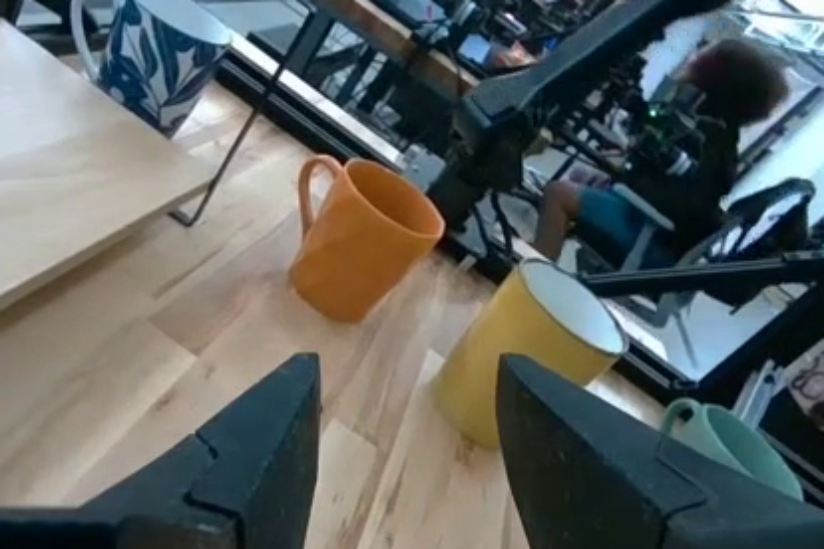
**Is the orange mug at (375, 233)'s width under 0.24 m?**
Yes

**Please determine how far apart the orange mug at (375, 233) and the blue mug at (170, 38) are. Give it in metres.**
Approx. 0.20 m

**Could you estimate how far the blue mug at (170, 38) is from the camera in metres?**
Approx. 0.46 m

